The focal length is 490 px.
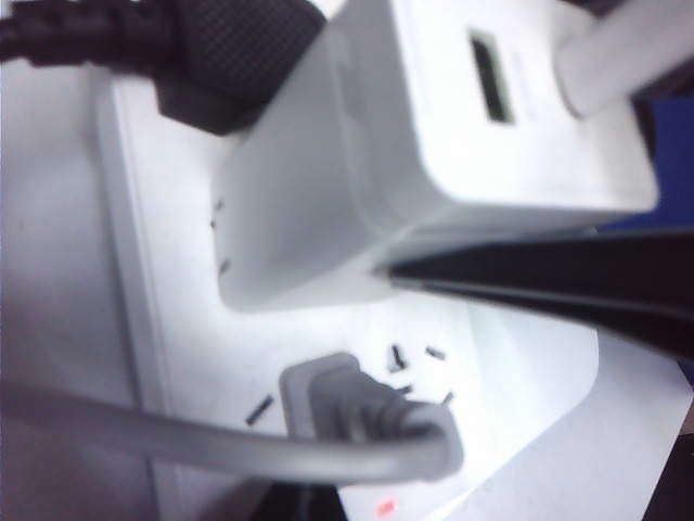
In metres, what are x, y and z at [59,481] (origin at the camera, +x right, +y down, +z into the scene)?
(-0.064, 0.048, 0.107)

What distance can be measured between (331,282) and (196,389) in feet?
0.120

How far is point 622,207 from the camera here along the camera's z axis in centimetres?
6.9

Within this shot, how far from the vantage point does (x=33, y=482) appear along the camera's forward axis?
0.343 feet

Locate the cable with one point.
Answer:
[617, 60]

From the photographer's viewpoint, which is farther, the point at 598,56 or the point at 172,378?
the point at 172,378

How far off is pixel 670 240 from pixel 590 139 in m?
0.017

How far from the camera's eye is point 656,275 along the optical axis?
0.066m

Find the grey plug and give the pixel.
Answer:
(348, 406)

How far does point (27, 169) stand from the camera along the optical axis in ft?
0.419

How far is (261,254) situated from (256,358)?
0.094ft

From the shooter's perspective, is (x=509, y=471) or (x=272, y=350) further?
(x=509, y=471)

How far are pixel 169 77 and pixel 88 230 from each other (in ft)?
0.165

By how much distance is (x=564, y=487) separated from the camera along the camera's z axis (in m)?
0.278

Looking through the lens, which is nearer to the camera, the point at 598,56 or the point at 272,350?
the point at 598,56

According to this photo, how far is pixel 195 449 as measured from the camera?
66mm

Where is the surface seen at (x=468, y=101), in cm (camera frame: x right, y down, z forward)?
(1.3, -1.8, 5.7)

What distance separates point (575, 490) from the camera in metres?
0.282

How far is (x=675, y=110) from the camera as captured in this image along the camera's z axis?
0.380 m
